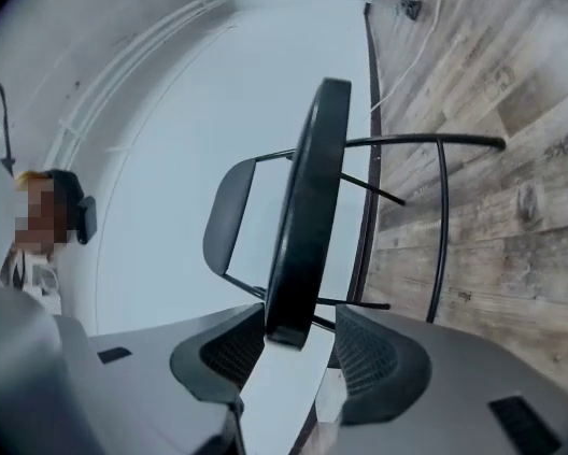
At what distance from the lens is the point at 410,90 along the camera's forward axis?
532 millimetres

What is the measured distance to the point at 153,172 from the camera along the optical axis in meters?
1.011

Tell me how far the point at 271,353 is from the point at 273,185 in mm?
941

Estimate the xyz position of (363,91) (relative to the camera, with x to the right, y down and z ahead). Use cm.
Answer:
(60.2, -106.6, 95.4)

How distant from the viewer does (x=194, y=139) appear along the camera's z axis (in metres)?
1.021

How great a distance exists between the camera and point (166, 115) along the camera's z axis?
1.108m

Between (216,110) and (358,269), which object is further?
(216,110)

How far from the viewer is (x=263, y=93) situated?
103.1 cm

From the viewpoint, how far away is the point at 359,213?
2.796ft

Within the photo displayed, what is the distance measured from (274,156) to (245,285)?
0.447m

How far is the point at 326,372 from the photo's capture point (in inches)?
28.31

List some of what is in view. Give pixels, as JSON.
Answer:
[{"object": "seat", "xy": [311, 184]}]

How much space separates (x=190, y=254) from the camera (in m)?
0.886

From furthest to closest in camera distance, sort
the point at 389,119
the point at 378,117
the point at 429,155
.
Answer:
the point at 378,117
the point at 389,119
the point at 429,155

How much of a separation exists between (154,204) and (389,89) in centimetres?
178.8

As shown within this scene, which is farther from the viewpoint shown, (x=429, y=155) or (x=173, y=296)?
(x=173, y=296)

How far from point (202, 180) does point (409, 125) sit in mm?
1186

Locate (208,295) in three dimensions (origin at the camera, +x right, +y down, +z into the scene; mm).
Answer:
(-429, 380, 843)
